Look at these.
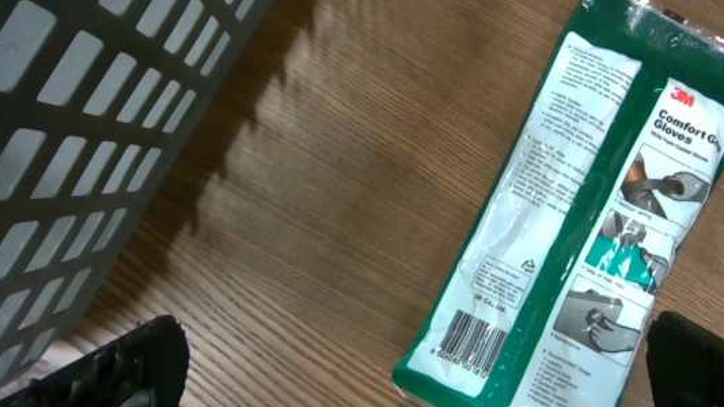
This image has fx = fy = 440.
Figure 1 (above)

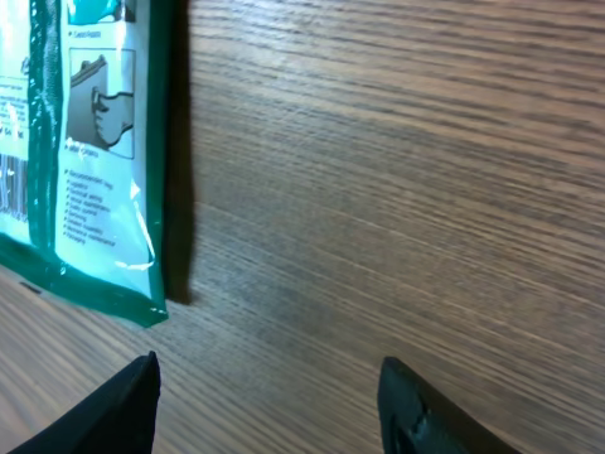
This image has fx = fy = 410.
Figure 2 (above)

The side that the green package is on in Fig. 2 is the left.
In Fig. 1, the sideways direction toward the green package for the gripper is right.
